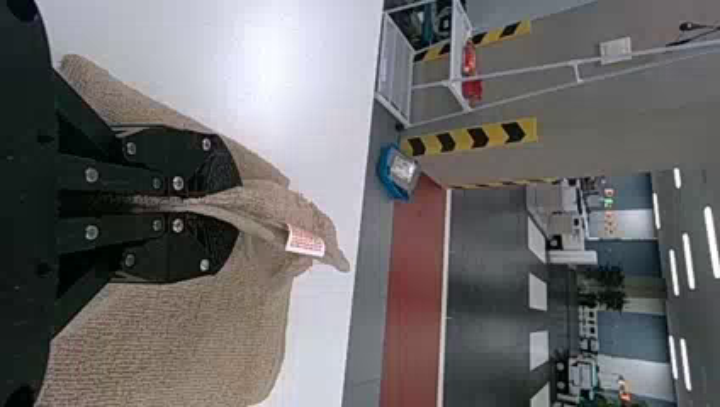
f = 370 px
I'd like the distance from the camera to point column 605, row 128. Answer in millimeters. 1779
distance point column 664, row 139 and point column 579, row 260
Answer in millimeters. 6760
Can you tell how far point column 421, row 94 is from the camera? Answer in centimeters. 230.4
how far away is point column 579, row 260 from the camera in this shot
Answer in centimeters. 769.2
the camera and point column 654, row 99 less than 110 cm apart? no
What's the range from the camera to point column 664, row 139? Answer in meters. 1.833
